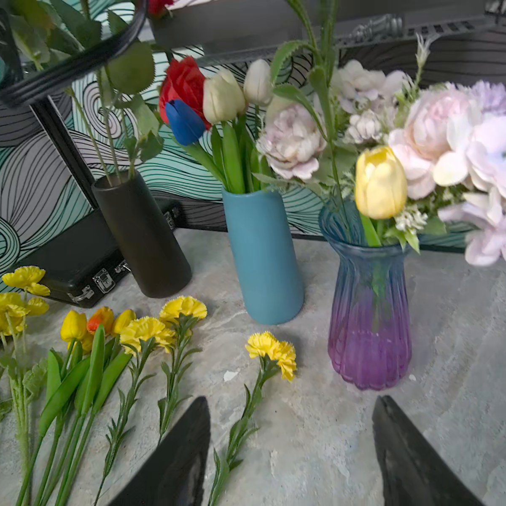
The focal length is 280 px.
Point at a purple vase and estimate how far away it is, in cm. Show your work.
Location: (368, 334)
Edges: (333, 298), (406, 293)
Apparent size = √((406 − 333)² + (298 − 293)²) = 73 px
Real size ≈ 7.8 cm
Depth = focal length × real size / apparent size = 280 × 7.8 / 73 = 29.9 cm
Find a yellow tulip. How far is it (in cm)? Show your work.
Location: (379, 192)
Edges: (356, 182), (407, 182)
Apparent size = 407 − 356 = 51 px
Real size ≈ 3.0 cm
Depth = focal length × real size / apparent size = 280 × 3.0 / 51 = 16.5 cm
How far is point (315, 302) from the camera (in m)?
0.494
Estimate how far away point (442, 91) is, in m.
0.191
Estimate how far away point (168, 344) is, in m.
0.432
